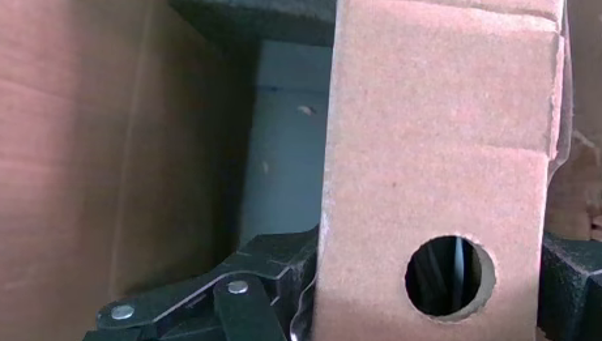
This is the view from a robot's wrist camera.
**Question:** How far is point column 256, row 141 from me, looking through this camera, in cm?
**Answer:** 48.5 cm.

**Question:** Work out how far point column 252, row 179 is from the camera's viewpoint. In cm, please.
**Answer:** 48.7 cm.

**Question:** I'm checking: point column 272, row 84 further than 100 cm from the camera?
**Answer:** Nope.

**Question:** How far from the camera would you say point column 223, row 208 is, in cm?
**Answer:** 49.3 cm.

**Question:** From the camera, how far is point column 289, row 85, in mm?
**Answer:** 479 mm.

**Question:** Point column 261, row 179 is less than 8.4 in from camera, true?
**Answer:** Nope.

